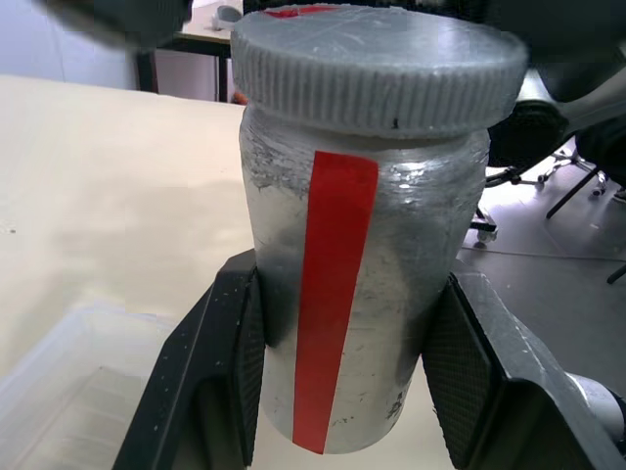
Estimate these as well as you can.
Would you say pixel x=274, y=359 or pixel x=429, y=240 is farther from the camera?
pixel x=274, y=359
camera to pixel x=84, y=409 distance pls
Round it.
roughly 21 cm
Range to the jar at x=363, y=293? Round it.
roughly 7 cm
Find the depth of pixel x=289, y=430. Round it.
roughly 10 cm
